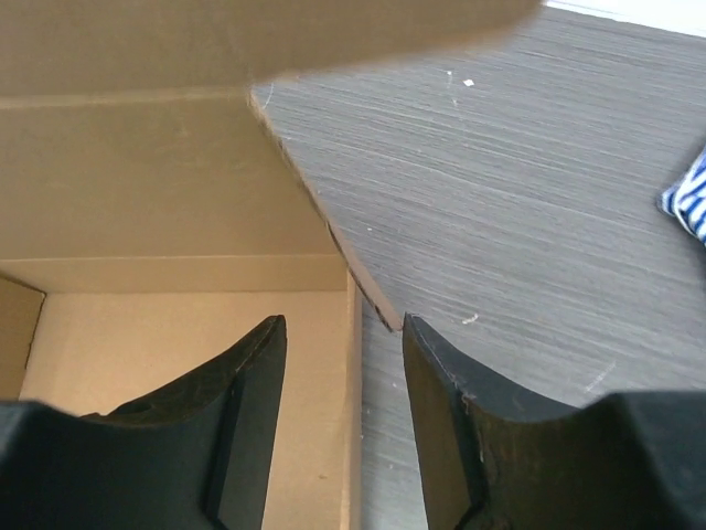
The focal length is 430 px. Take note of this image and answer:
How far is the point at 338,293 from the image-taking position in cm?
32.4

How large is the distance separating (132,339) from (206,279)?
83mm

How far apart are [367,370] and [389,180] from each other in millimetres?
152

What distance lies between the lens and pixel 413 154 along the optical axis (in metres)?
0.357

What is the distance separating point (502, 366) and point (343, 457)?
0.124 meters

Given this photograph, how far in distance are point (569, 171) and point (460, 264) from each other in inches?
4.65

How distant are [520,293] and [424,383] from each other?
0.769 ft

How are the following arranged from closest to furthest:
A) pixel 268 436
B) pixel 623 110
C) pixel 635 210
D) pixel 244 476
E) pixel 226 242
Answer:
1. pixel 244 476
2. pixel 268 436
3. pixel 226 242
4. pixel 635 210
5. pixel 623 110

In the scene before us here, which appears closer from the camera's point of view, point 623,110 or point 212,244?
point 212,244

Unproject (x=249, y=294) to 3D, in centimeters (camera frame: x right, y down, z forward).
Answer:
(-7.4, 1.8, 33.0)

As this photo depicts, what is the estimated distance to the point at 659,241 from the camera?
315mm

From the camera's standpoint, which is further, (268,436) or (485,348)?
(485,348)

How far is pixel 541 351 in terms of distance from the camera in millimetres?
297

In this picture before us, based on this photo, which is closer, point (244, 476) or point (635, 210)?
point (244, 476)

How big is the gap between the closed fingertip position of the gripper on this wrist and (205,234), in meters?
0.109

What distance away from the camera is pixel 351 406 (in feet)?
0.948

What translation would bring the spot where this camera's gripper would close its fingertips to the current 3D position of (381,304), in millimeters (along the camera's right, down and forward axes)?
(27, 7, 169)

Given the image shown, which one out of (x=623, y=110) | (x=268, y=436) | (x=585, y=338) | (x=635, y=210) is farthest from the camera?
(x=623, y=110)

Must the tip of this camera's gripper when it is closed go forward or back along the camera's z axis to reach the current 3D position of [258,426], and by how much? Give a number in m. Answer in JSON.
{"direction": "back", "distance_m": 0.046}

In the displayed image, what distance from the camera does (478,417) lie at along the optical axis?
6.3 centimetres

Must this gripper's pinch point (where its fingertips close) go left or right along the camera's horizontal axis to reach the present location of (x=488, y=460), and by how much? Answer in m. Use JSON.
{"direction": "right", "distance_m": 0.021}

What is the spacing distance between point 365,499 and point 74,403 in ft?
0.726

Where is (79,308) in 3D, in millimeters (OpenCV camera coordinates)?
(-211, 30, 339)

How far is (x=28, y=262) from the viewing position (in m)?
0.273

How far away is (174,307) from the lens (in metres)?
0.333

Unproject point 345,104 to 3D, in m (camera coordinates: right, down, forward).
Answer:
(-0.001, -0.145, 0.380)

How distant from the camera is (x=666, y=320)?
0.296 m
